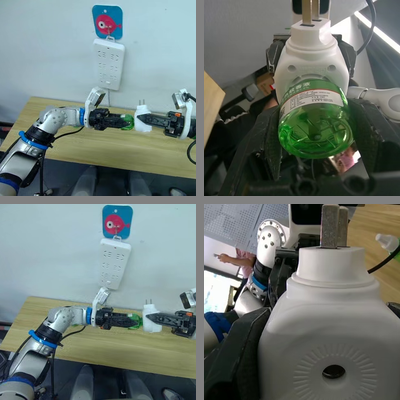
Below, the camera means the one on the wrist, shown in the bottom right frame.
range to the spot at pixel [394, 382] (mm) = 77
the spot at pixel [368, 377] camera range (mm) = 78
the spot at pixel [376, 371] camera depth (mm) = 76
